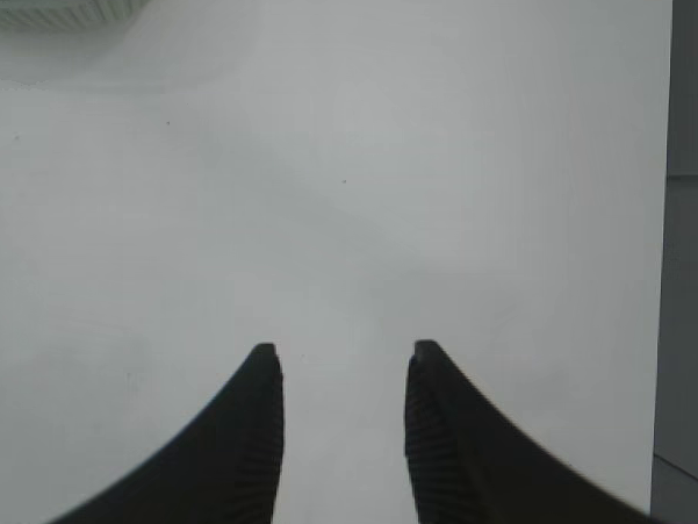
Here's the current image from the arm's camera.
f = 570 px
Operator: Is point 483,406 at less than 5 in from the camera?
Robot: yes
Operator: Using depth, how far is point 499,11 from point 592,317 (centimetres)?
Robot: 20.8 cm
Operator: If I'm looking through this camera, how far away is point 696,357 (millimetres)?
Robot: 619 mm
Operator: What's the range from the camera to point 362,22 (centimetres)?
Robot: 31.9 cm
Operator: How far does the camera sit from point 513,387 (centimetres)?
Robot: 37.8 cm
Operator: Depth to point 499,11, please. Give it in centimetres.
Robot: 34.1 cm
